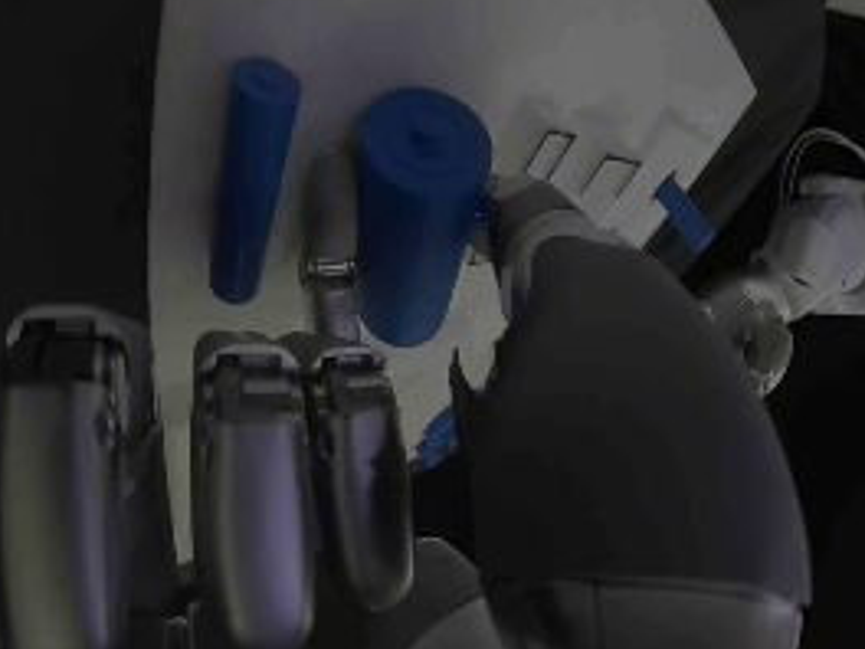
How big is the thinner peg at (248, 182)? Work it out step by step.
True span ~ 4.9 cm
Edge pixels: (229, 303), (269, 61)
Apparent span = sqrt((269 - 229)**2 + (303 - 61)**2) = 245 px
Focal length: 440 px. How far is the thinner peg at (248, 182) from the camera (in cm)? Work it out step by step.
Depth = focal length * true span / apparent span = 440 * 4.9 / 245 = 8.8 cm
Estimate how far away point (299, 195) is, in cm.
10.9
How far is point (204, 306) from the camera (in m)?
0.118
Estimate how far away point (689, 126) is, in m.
0.227
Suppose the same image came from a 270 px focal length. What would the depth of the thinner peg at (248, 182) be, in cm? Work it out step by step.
Depth = focal length * true span / apparent span = 270 * 4.9 / 245 = 5.4 cm
